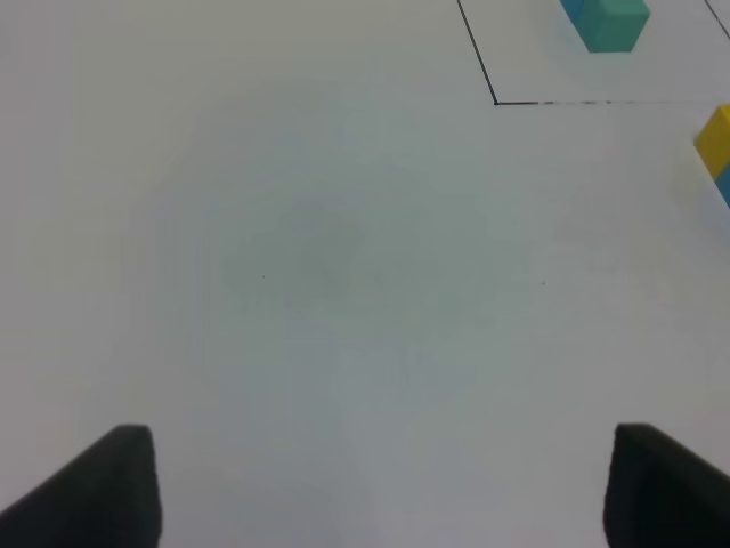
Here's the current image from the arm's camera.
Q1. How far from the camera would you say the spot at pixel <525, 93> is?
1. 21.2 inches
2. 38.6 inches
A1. 1.

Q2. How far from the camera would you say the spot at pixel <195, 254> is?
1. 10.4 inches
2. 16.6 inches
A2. 2.

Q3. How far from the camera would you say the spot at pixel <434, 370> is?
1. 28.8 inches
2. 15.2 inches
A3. 2.

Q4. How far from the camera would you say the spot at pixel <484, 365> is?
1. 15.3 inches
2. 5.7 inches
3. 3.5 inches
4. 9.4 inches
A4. 1.

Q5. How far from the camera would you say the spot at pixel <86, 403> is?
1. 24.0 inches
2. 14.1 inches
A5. 2.

